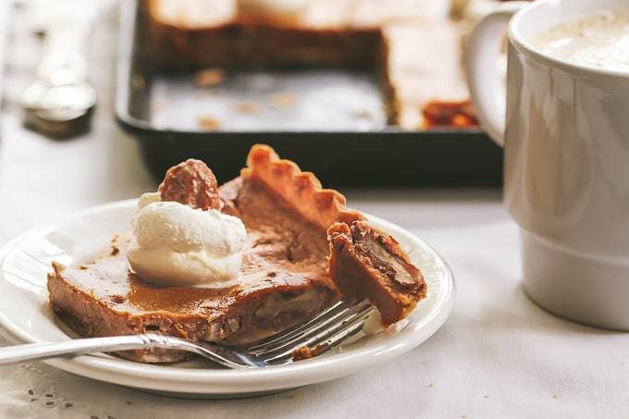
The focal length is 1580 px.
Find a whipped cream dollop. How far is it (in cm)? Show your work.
Position in the image: (185, 244)
Opposite edges: (133, 233), (240, 257)
Apparent size = sqrt((240 - 133)^2 + (257 - 233)^2) = 110 px
Actual size: about 3.6 cm
Distance from the camera = focal length * actual size / apparent size = 1580 * 3.6 / 110 = 51.7 cm
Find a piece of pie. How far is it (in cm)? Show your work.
Position in the image: (265, 264)
Opposite edges: (65, 320), (362, 217)
Apparent size = sqrt((362 - 65)^2 + (320 - 217)^2) = 314 px
Actual size: about 10.2 cm
Distance from the camera = focal length * actual size / apparent size = 1580 * 10.2 / 314 = 51.3 cm
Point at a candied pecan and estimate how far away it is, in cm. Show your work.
Position in the image: (191, 185)
Opposite edges: (164, 178), (217, 193)
Apparent size = sqrt((217 - 164)^2 + (193 - 178)^2) = 55 px
Actual size: about 1.9 cm
Distance from the camera = focal length * actual size / apparent size = 1580 * 1.9 / 55 = 54.6 cm
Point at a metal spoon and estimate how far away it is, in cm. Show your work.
Position in the image: (61, 80)
Opposite edges: (55, 136), (68, 13)
Apparent size = sqrt((68 - 55)^2 + (136 - 13)^2) = 124 px
Actual size: about 6.1 cm
Distance from the camera = focal length * actual size / apparent size = 1580 * 6.1 / 124 = 77.7 cm
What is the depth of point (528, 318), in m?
0.565
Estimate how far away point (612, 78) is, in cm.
51.8
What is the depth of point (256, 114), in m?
0.794
